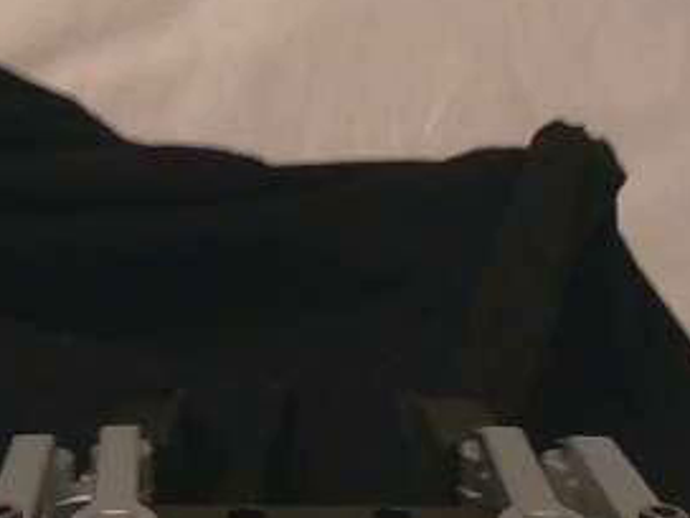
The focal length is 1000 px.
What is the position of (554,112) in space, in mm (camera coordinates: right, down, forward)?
(77, -55, 377)

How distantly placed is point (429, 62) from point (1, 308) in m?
0.190

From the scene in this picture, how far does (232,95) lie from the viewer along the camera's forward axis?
32.4 cm

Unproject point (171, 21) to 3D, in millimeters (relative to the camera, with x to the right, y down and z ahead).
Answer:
(-59, -81, 331)

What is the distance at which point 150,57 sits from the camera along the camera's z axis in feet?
1.049

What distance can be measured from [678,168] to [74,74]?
8.82 inches

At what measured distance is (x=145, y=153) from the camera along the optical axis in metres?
0.273

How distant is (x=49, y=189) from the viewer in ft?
0.836

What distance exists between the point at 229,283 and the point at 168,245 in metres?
0.020

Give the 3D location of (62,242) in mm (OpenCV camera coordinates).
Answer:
(-73, -4, 251)

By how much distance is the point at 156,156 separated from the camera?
27.5cm

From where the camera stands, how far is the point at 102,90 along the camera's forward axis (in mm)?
306

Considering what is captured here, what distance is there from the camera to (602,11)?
1.375ft

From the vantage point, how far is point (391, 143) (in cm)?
34.2

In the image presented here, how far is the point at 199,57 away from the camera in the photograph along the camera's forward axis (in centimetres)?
32.7
